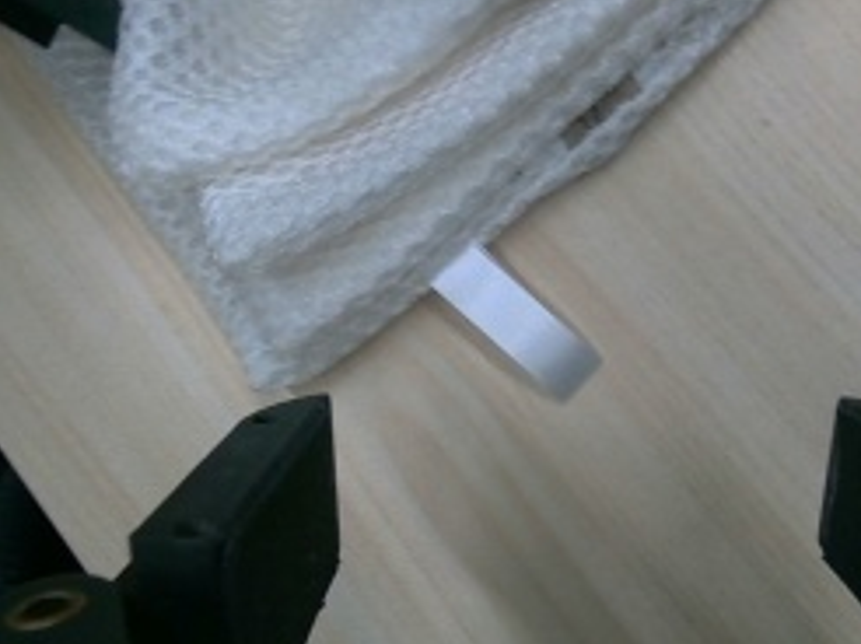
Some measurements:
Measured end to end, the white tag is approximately 30 millimetres.
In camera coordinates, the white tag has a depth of 130 millimetres.
